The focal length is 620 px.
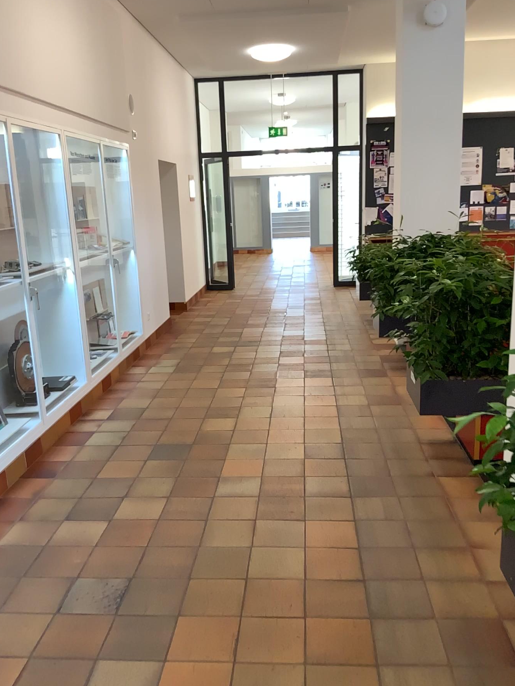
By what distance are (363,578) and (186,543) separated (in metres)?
0.85

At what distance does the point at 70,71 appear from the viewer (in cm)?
467

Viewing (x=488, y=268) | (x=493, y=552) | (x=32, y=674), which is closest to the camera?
(x=32, y=674)

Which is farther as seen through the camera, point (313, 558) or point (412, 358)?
point (412, 358)

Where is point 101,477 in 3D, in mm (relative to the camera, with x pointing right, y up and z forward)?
(-931, -806, 3721)

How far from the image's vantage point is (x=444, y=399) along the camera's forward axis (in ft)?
12.0

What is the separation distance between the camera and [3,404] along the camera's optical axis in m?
4.20

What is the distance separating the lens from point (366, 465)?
3.72 m

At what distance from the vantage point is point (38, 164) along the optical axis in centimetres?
471

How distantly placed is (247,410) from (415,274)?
5.69 feet

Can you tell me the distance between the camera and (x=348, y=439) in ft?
13.5

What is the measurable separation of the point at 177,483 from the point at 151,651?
4.43 ft

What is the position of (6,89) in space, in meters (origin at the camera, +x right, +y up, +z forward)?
(-1.51, 1.53, 3.68)

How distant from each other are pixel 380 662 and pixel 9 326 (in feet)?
11.1

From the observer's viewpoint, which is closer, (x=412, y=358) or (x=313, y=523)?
(x=313, y=523)

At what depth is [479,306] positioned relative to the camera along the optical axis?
354 centimetres

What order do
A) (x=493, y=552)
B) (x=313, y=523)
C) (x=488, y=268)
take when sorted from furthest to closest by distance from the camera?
1. (x=488, y=268)
2. (x=313, y=523)
3. (x=493, y=552)

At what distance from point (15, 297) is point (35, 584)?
2379mm

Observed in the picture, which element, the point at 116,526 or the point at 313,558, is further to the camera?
the point at 116,526

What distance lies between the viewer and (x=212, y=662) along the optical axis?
2221 mm

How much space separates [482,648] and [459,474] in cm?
143

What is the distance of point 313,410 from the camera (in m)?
4.66

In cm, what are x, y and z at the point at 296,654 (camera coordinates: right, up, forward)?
(14, -112, 225)
